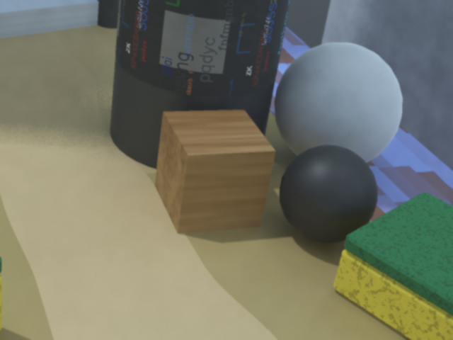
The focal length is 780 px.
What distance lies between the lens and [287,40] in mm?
529

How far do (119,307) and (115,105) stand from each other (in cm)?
12.1

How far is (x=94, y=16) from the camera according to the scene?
49.5 cm

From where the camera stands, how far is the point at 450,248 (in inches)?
11.18

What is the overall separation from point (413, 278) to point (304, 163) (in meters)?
0.065

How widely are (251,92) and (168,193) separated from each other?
0.060 m

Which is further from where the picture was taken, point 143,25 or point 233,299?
point 143,25

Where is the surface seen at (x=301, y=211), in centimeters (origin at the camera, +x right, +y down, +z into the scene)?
(2.9, 1.6, 30.2)

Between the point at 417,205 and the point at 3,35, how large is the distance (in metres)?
0.274

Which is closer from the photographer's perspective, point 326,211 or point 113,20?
point 326,211

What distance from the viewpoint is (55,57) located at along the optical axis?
44.6 cm

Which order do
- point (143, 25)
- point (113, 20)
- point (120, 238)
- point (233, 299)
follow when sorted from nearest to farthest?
point (233, 299), point (120, 238), point (143, 25), point (113, 20)

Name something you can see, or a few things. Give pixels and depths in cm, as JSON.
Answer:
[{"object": "ball", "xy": [338, 100], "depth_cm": 33.8}]

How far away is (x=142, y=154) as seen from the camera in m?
0.353

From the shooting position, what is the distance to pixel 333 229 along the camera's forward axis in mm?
302

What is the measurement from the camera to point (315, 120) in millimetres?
342

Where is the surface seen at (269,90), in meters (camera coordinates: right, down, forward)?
(0.020, -0.036, 0.355)

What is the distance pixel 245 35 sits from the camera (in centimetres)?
32.3
